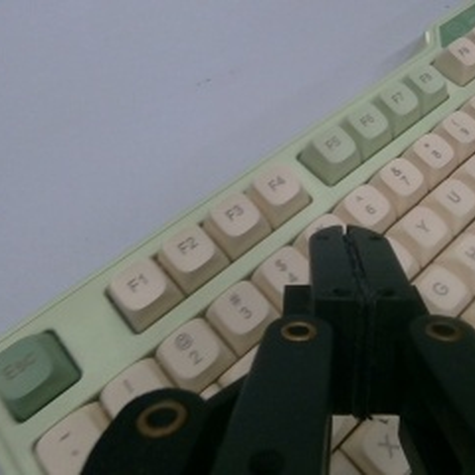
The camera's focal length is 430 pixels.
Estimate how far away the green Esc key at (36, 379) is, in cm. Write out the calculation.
Physical size ≈ 1.9 cm
Endpoints: (12, 344), (50, 399)
Apparent size = √((50 - 12)² + (399 - 344)²) = 67 px
Distance from the camera = focal length × physical size / apparent size = 430 × 1.9 / 67 = 12.2 cm
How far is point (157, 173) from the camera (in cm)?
20.6
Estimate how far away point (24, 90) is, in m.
0.240
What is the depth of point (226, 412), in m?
0.066
